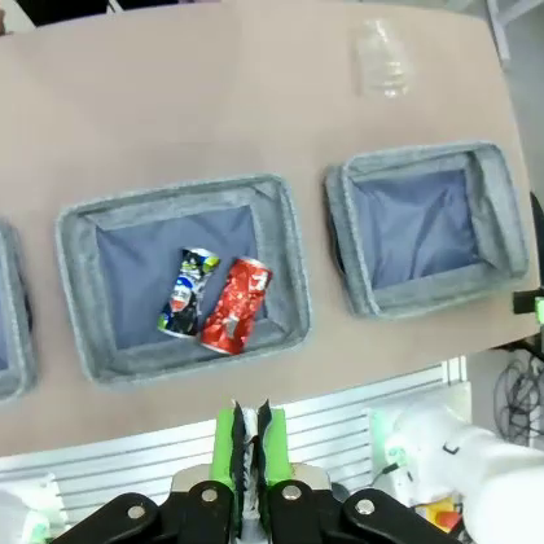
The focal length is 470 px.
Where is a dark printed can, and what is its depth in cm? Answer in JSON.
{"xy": [180, 314], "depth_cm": 57.4}
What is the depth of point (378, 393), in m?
0.838
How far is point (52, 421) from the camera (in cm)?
60.8
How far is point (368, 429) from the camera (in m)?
0.842
